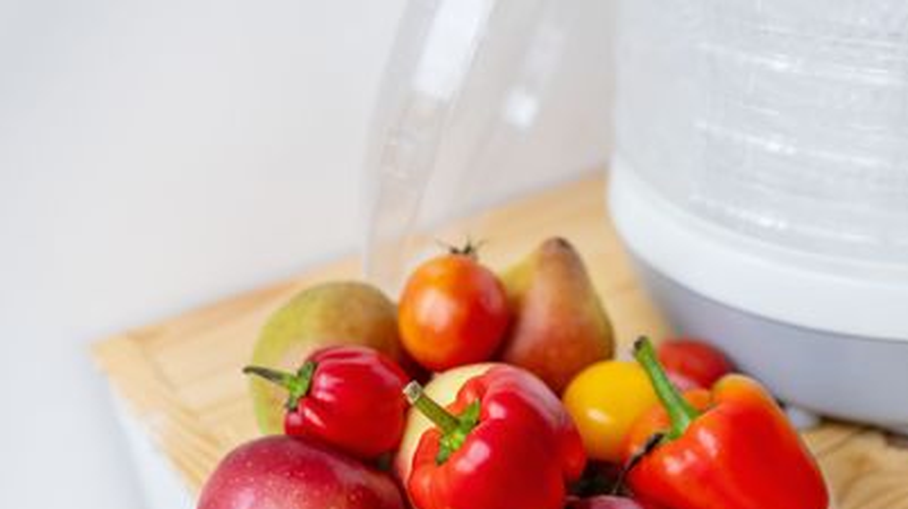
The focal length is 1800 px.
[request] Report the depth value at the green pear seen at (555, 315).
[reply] 82.1 cm
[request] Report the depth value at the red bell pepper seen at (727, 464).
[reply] 74.9 cm
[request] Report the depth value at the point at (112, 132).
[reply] 88.5 cm
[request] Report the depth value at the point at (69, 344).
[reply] 91.4 cm
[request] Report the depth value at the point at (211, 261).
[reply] 95.5 cm
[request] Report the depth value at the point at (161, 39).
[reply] 88.0 cm
